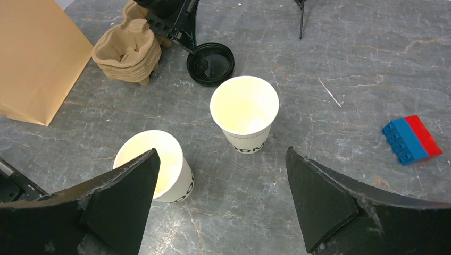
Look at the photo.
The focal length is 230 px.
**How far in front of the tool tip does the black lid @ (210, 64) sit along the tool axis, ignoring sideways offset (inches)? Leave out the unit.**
12.1

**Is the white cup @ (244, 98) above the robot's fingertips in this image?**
yes

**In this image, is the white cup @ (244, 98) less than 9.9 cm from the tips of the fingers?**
no

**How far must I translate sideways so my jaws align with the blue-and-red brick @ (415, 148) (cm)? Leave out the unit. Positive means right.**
27.1

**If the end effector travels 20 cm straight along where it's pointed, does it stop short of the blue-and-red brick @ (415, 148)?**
no

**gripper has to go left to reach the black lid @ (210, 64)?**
yes

